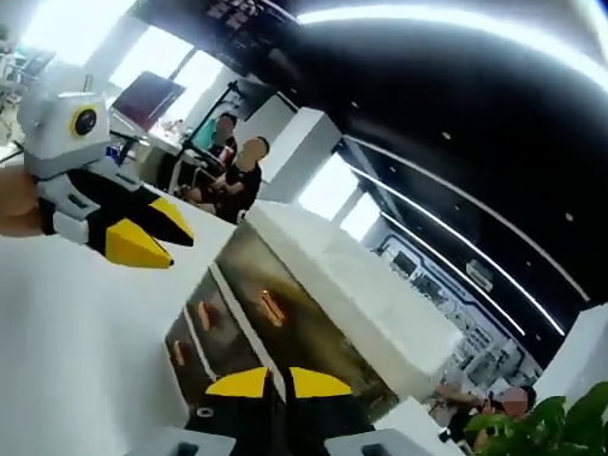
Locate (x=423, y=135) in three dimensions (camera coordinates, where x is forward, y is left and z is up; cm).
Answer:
(300.7, -162.9, 127.8)

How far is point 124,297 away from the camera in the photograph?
280 millimetres

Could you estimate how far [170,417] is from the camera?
180 mm

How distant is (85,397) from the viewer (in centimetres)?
12.8

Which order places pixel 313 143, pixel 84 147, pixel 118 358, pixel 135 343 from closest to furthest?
pixel 84 147, pixel 118 358, pixel 135 343, pixel 313 143

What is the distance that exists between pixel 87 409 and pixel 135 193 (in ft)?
0.681

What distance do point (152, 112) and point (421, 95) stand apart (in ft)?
8.908

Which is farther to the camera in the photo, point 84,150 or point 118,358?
point 118,358

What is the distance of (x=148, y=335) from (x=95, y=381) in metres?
0.108

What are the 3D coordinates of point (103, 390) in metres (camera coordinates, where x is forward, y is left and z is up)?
(0.151, 0.194, -0.157)

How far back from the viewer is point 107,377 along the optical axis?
16.7 centimetres

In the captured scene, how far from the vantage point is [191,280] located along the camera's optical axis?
0.437 m

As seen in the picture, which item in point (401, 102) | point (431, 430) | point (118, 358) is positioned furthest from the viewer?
point (401, 102)

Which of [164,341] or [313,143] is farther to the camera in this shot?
[313,143]

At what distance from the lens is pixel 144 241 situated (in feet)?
0.446

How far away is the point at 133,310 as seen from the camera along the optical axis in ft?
0.904

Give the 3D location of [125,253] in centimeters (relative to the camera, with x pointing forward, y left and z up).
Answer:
(12.8, 10.9, -1.4)

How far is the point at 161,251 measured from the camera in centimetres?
14.0

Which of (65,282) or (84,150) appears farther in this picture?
(65,282)

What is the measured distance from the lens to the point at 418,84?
2231 mm

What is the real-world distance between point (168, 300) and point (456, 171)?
147.65 inches

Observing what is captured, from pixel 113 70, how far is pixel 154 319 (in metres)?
4.390

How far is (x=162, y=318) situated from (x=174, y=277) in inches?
4.45
